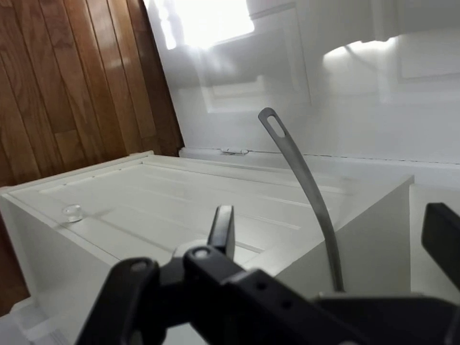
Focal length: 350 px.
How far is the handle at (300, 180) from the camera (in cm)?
36.0
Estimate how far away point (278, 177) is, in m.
0.616
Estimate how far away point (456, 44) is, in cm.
54.4
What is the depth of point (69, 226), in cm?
52.9
